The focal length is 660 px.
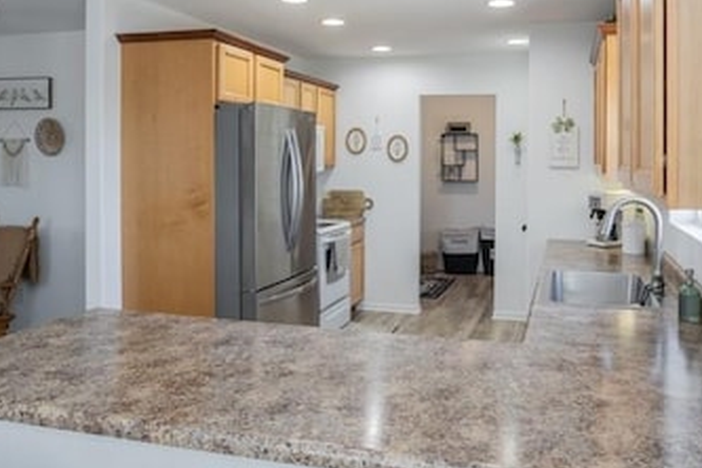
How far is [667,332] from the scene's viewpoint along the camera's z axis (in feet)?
6.77

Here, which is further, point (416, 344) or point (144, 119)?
point (144, 119)

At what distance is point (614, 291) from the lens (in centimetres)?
329

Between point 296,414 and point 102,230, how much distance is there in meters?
2.89

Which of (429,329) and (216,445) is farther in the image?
(429,329)

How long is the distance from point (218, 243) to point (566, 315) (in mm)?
2232

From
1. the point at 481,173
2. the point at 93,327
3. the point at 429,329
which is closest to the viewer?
the point at 93,327

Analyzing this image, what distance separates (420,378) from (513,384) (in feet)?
0.70

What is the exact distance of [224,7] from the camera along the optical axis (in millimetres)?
4227

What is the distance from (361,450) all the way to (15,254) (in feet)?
15.1

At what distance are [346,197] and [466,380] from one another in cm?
484

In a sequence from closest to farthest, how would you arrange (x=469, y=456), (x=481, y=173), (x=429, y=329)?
(x=469, y=456) → (x=429, y=329) → (x=481, y=173)

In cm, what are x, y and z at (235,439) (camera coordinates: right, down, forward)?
(-21, 38, 131)

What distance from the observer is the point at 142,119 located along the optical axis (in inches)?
157

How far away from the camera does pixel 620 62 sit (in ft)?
6.88

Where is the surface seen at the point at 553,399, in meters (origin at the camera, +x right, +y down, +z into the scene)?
(0.44, 0.35, 1.45)

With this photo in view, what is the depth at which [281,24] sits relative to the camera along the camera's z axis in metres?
4.72

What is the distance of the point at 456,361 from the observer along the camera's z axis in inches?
67.6

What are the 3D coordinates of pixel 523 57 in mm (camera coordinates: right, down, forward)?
(1573, -1600, 5778)

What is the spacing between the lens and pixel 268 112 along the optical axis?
13.0 ft

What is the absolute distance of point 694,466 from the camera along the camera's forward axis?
3.71ft

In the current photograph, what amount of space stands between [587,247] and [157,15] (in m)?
3.16

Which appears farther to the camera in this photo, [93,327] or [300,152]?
[300,152]
